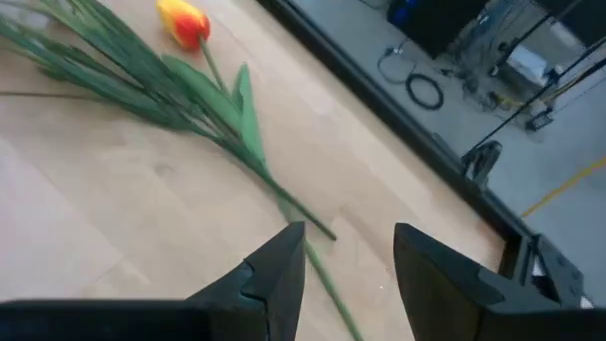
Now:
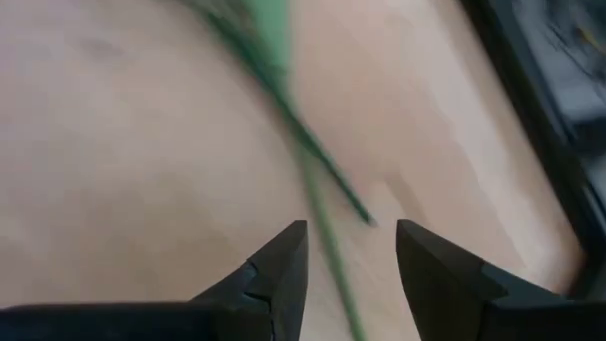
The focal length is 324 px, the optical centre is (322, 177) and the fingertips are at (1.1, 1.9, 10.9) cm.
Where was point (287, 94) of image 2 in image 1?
[267, 173]
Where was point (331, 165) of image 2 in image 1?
[304, 210]
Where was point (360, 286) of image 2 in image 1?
[341, 283]
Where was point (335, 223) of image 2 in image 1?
[312, 244]
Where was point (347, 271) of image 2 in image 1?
[329, 275]
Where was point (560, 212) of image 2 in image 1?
[480, 220]
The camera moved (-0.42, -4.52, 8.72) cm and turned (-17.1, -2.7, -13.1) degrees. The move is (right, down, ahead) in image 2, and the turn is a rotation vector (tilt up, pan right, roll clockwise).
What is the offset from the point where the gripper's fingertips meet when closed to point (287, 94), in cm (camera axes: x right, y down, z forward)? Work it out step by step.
Match in image 1: (267, 173)
Lens distortion: small
Corrected for the turn = (267, 173) rotated by (17.1, 2.7, 13.1) degrees = (294, 63)
Disparity in y = 63 - 94 = -31 px
Pixels from centre = 63 - 177 = -114 px
Depth = (focal length * move down - pixels from centre * move ahead) / disparity = (324 * (-4.52) - (-114) * 8.72) / (-31) = (-1464.48 - (-994.08)) / (-31) = -470.4 / (-31) = 15.2 cm
Right of the camera = (x - centre x) * depth / focal length = (287 - 322) * 15.2 / 324 = -1.6 cm
Down from the camera = (y - centre y) * depth / focal length = (94 - 177) * 15.2 / 324 = -3.9 cm
Offset = (right, down, depth) - fingertips = (-1.6, -3.9, 15.2) - (1.1, 1.9, 10.9) = (-2.7, -5.8, 4.3) cm
If I closed now, would that point be between the fingertips? no
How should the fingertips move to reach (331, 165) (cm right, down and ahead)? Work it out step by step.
Match in image 1: (304, 210)
Lens distortion: small
Corrected for the turn = (304, 210) rotated by (17.1, 2.7, 13.1) degrees = (323, 110)
Disparity in y = 110 - 165 = -55 px
Pixels from centre = 110 - 177 = -67 px
Depth = (focal length * move down - pixels from centre * move ahead) / disparity = (324 * (-4.52) - (-67) * 8.72) / (-55) = (-1464.48 - (-584.24)) / (-55) = -880.24 / (-55) = 16.0 cm
Right of the camera = (x - centre x) * depth / focal length = (331 - 322) * 16.0 / 324 = 0.4 cm
Down from the camera = (y - centre y) * depth / focal length = (165 - 177) * 16.0 / 324 = -0.6 cm
Offset = (right, down, depth) - fingertips = (0.4, -0.6, 16.0) - (1.1, 1.9, 10.9) = (-0.7, -2.5, 5.1) cm
If I closed now, would that point be between the fingertips? no
